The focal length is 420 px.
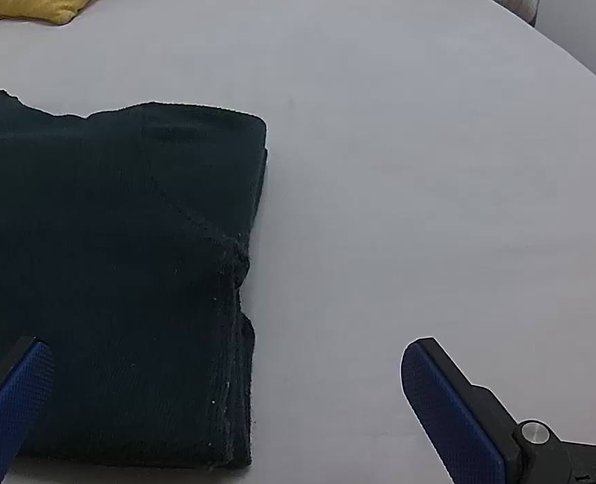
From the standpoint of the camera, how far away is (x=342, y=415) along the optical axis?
0.218 meters

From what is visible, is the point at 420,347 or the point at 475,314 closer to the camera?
the point at 420,347

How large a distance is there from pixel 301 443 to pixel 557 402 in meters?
0.173

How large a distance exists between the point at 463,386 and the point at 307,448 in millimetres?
130

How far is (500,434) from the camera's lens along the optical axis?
8.0cm

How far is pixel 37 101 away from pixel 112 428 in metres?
0.404

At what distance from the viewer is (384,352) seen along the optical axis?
247mm

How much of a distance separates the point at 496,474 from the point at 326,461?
144 millimetres

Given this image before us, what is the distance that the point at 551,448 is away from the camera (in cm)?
7.3

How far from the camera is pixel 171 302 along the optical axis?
21.7cm

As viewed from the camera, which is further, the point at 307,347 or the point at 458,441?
the point at 307,347

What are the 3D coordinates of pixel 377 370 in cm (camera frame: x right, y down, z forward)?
(4.8, 7.5, 23.8)

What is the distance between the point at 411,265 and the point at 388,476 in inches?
5.81

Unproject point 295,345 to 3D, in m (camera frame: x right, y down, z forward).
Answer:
(0.000, 0.061, 0.245)

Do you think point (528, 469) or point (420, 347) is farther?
point (420, 347)

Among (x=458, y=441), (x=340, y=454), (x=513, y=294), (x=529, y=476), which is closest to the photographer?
(x=529, y=476)

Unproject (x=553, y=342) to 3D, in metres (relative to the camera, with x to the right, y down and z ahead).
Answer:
(0.187, 0.071, 0.259)

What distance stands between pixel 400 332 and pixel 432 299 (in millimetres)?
37

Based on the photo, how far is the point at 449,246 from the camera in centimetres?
31.2

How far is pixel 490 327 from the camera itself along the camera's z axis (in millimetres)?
265

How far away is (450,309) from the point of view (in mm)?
272

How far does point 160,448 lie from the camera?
0.171m

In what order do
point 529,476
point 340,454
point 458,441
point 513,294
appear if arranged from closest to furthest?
1. point 529,476
2. point 458,441
3. point 340,454
4. point 513,294
